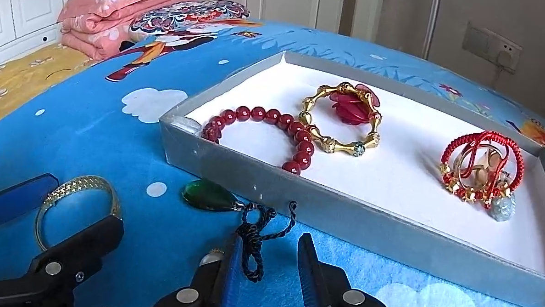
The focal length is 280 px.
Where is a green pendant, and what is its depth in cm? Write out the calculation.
Pixel: (207, 195)
Opposite edges: (207, 211), (218, 185)
Size in pixels = √((218 - 207)² + (211 - 185)²) = 28 px
Physical size ≈ 1.6 cm
Depth = focal length · physical size / size in pixels = 280 · 1.6 / 28 = 16.0 cm
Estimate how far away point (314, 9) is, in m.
0.802
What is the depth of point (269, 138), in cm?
20.0
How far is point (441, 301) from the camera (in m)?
0.111
